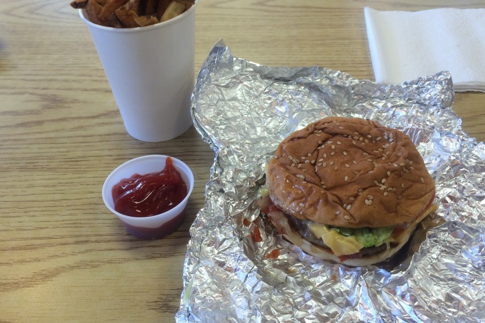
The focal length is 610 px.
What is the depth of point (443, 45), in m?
0.60
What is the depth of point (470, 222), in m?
0.44
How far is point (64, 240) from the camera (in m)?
0.45
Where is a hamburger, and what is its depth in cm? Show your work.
Position in the image: (347, 190)
Opposite edges: (266, 184), (434, 196)
Apparent size = √((434 - 266)² + (196 - 184)²) = 168 px
True size ≈ 12.1 cm
Distance from the camera = focal length × true size / apparent size = 610 × 12.1 / 168 = 43.9 cm
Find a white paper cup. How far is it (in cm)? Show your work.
Position in the image: (150, 74)
Opposite edges: (140, 27), (165, 140)
Apparent size = √((165 - 140)² + (140 - 27)²) = 116 px
True size ≈ 9.2 cm
Distance from the camera = focal length × true size / apparent size = 610 × 9.2 / 116 = 48.4 cm
